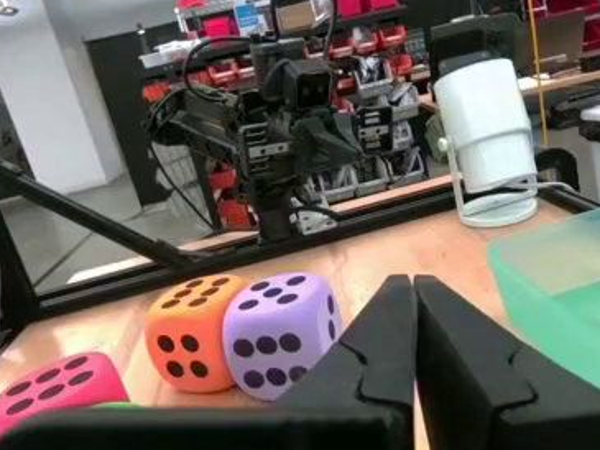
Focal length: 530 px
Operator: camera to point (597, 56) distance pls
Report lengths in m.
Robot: 2.403 metres
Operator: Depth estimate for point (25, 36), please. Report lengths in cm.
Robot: 497.6 centimetres
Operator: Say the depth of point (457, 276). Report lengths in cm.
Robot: 55.2 centimetres
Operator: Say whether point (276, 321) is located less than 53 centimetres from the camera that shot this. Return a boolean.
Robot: true
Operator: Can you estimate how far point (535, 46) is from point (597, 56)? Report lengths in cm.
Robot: 31.7 centimetres
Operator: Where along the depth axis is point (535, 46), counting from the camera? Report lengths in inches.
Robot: 94.7 inches
